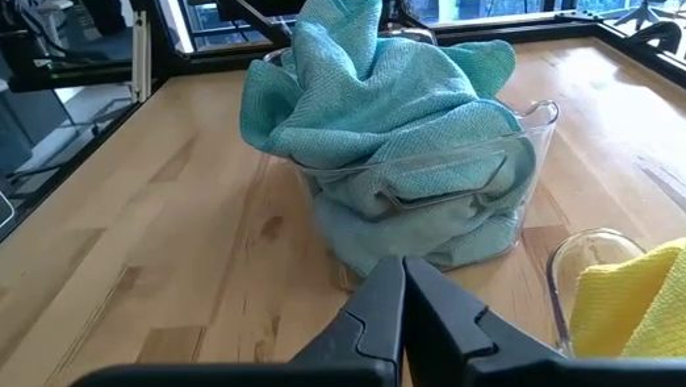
camera-nearest of pixel (151, 220) and pixel (523, 317)	Pixel (523, 317).
pixel (250, 321) distance from lens	0.286 m.
distance from pixel (250, 321) to pixel (151, 220)	0.171 m.
spatial distance pixel (289, 40) to pixel (523, 317)	0.596 m.
camera depth of pixel (274, 328)	0.279 m.
straight-line distance pixel (611, 188) to pixel (274, 328)	0.301 m.
pixel (611, 188) compared to pixel (289, 40), nearer	Pixel (611, 188).
camera depth of pixel (350, 113)	0.257 m.
